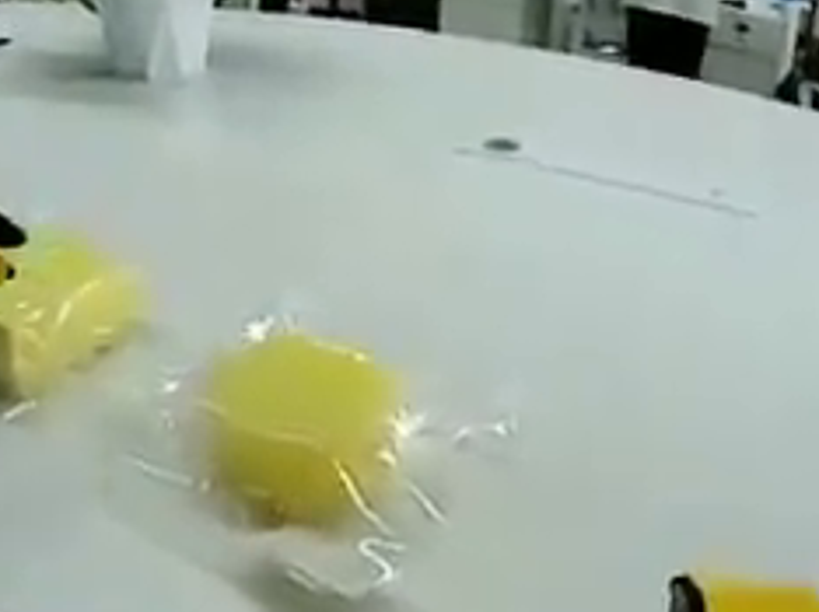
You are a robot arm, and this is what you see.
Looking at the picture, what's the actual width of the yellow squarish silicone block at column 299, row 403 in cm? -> 6.8 centimeters.
